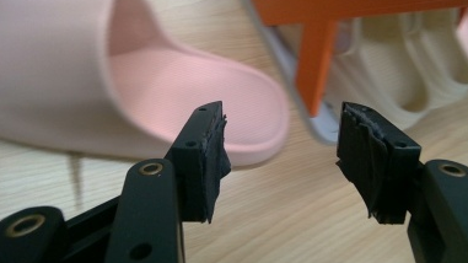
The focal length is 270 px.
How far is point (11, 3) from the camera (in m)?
0.144
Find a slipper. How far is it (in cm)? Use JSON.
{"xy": [102, 85], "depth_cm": 14.1}
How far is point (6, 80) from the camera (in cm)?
14.2
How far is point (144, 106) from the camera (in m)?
0.183
